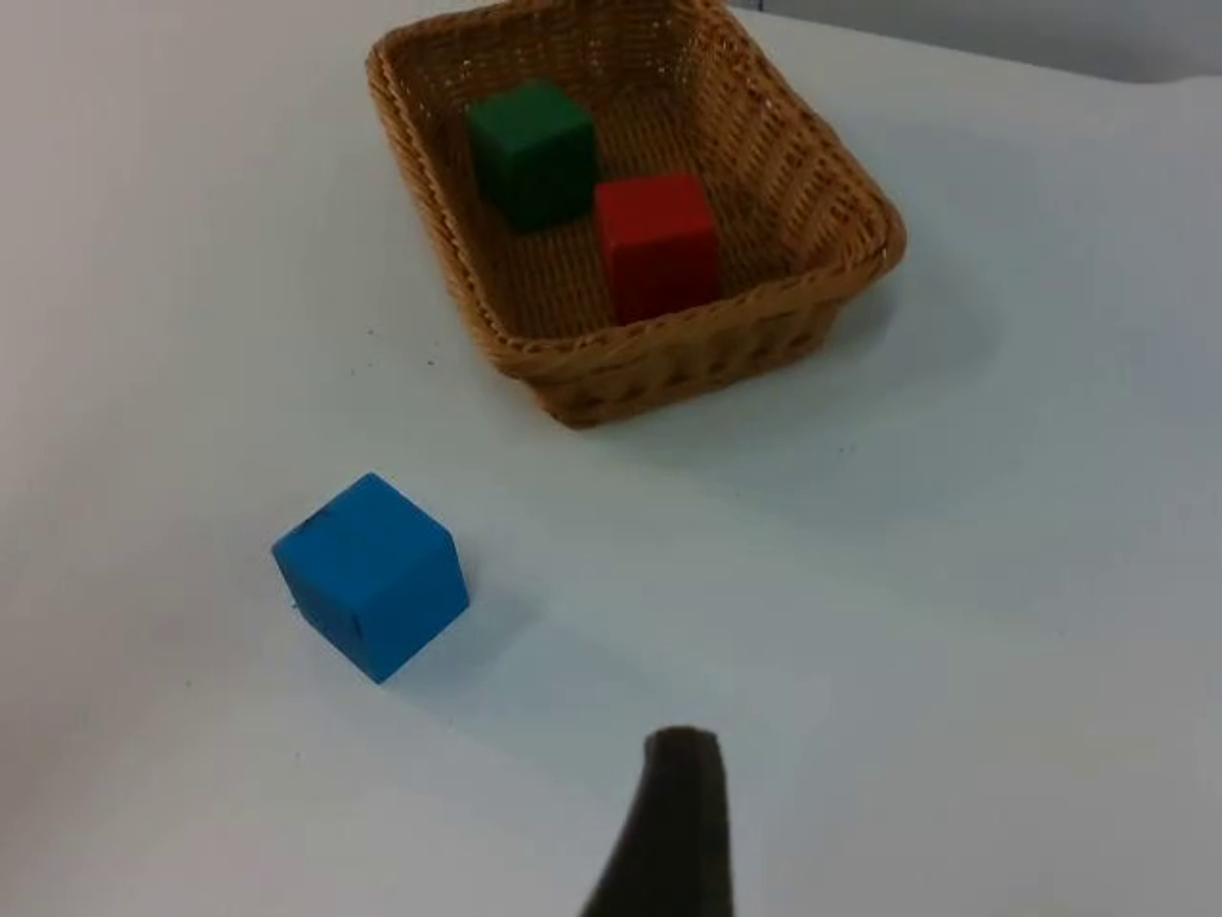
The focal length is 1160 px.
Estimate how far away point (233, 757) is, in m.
0.435
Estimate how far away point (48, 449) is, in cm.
54.4
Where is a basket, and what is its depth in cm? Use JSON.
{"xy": [680, 90], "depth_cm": 66.5}
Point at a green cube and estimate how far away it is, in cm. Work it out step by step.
Position in the image: (531, 134)
Endpoints: (521, 85), (549, 225)
Apparent size = sqrt((549 - 521)^2 + (225 - 85)^2) = 143 px
Physical size: about 7.1 cm
Distance from the camera = focal length * physical size / apparent size = 1160 * 7.1 / 143 = 57.6 cm
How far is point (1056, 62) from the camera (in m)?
0.716
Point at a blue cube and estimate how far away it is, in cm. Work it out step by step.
Position in the image: (371, 572)
Endpoints: (320, 511), (431, 637)
Apparent size = sqrt((431 - 320)^2 + (637 - 511)^2) = 168 px
Physical size: about 6.5 cm
Distance from the camera = focal length * physical size / apparent size = 1160 * 6.5 / 168 = 44.9 cm
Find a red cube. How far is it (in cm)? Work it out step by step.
Position in the image: (655, 220)
Endpoints: (601, 255), (716, 236)
Apparent size = sqrt((716 - 601)^2 + (255 - 236)^2) = 117 px
Physical size: about 5.2 cm
Distance from the camera = focal length * physical size / apparent size = 1160 * 5.2 / 117 = 51.6 cm
